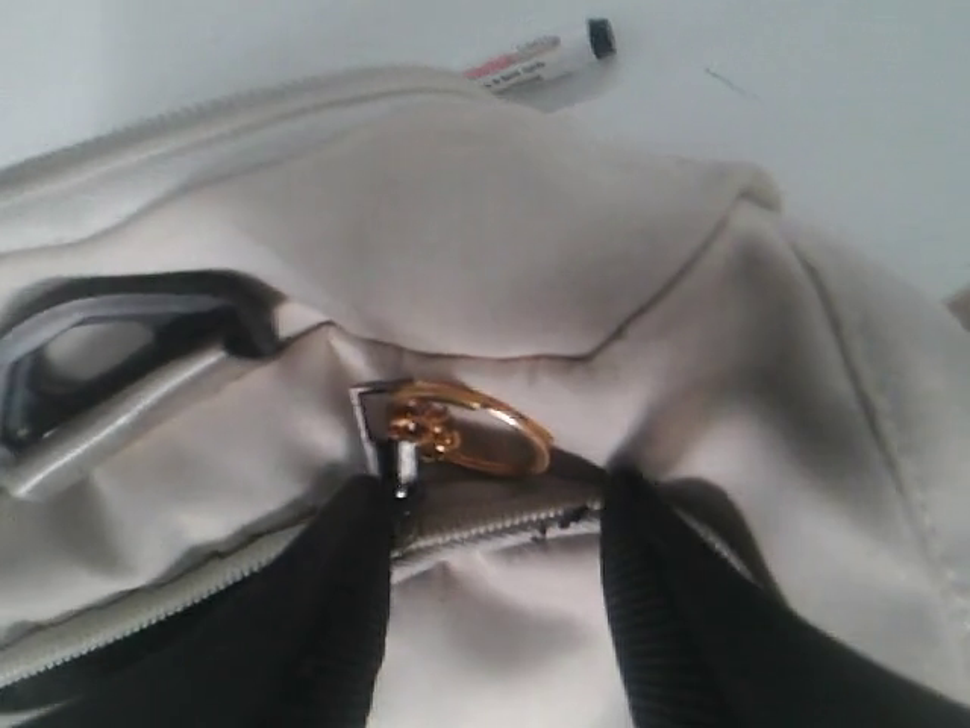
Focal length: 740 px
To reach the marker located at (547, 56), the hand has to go right.
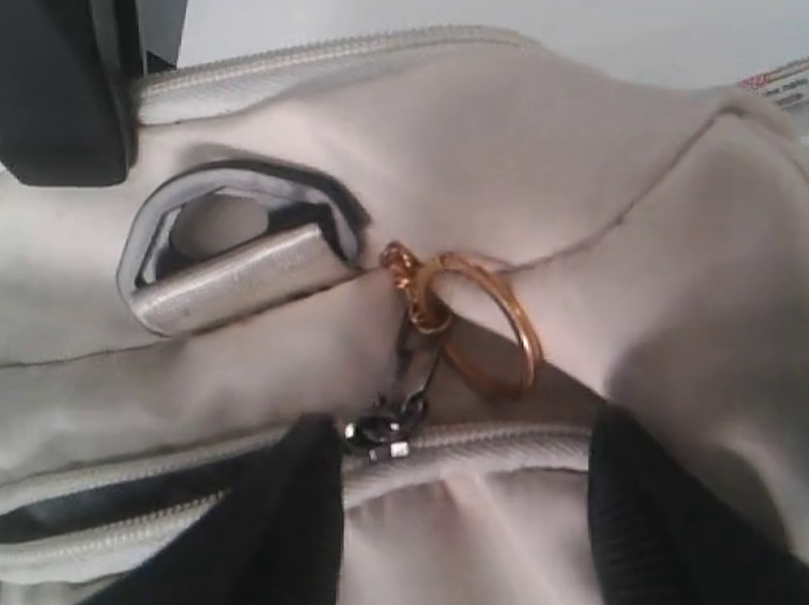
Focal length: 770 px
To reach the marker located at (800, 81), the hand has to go right.
